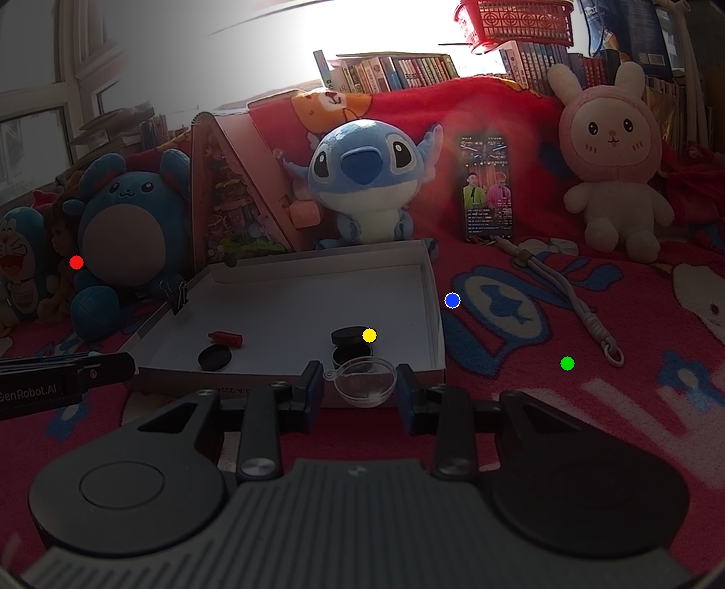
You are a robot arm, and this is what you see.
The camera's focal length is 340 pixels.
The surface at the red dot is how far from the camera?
0.441 metres
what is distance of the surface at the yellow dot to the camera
0.290 metres
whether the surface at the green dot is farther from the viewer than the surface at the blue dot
no
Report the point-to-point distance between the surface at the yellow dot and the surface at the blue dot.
0.101 metres
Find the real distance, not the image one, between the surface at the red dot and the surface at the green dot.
0.704 metres
